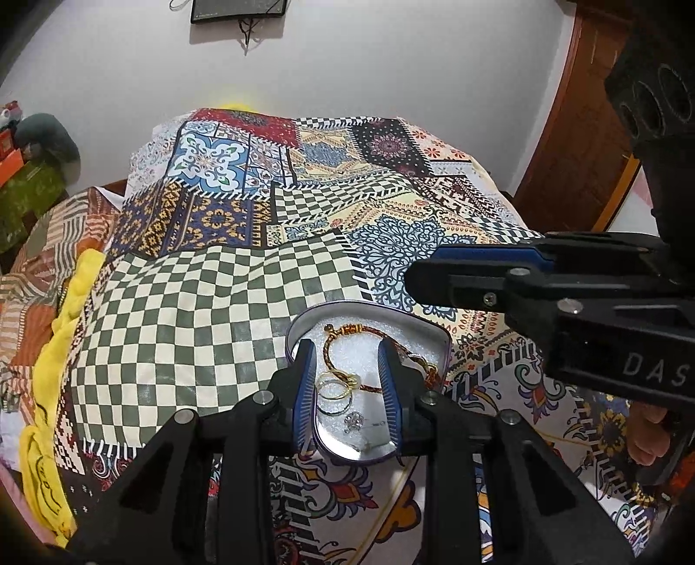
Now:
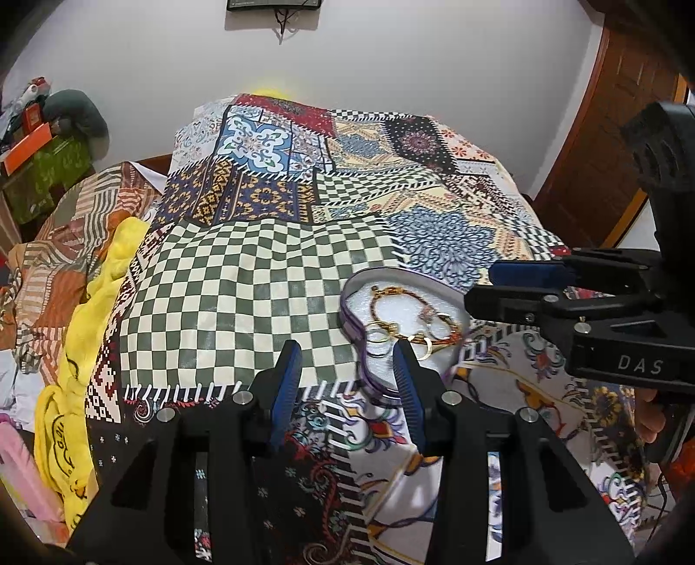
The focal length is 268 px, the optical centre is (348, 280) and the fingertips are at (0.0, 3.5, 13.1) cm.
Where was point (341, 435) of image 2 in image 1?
[299, 501]
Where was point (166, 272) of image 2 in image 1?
[107, 316]
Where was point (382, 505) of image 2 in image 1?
out of view
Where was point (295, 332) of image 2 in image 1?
[241, 383]
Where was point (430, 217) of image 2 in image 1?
[399, 229]
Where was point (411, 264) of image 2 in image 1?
[376, 290]
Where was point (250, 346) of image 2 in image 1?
[193, 401]
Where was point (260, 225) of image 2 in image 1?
[206, 254]
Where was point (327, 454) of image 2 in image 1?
[285, 522]
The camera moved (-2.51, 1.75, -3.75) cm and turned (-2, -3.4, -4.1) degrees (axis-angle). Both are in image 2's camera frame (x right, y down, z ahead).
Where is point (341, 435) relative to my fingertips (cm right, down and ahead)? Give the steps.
Same point in image 1: (299, 501)
Lens distortion: too large to triangulate
Depth ≈ 15.4 cm
Right of the camera ≈ -0.5 cm
Down from the camera ≈ 10.2 cm
From the fingertips = (right, down, depth) - fingertips = (-0.5, 10.2, 15.4) - (0.0, 3.5, 13.1) = (-0.5, 6.7, 2.3) cm
Would closing now pinch that exact spot? no
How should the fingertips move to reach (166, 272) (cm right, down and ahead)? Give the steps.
Same point in image 1: (107, 316)
Lens distortion: too large to triangulate
Depth ≈ 19.8 cm
Right of the camera ≈ -16.2 cm
Down from the camera ≈ -0.7 cm
From the fingertips = (right, down, depth) - fingertips = (-16.2, -0.7, 19.8) - (0.0, 3.5, 13.1) = (-16.2, -4.2, 6.7) cm
Would closing now pinch that exact spot? no
